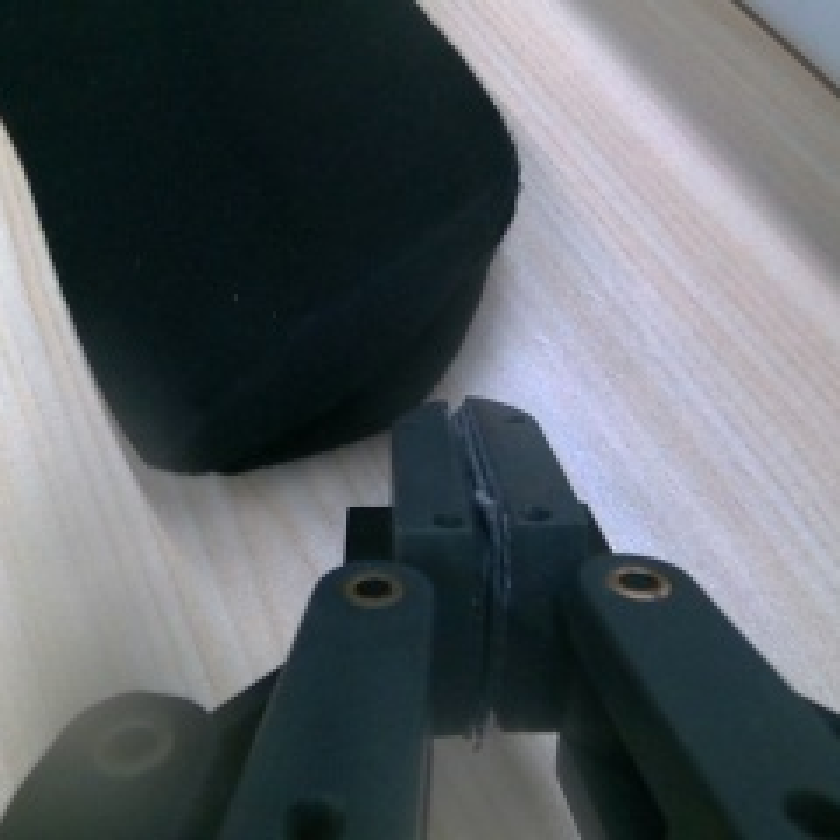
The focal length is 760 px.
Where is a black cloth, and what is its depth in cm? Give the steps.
Position in the image: (264, 148)
Opposite edges: (54, 260), (467, 69)
Apparent size = sqrt((467 - 54)^2 + (260 - 69)^2) = 455 px
Physical size: about 8.7 cm
Distance = focal length * physical size / apparent size = 760 * 8.7 / 455 = 14.5 cm
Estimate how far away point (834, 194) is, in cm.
13.8
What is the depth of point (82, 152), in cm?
14.9
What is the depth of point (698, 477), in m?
0.120
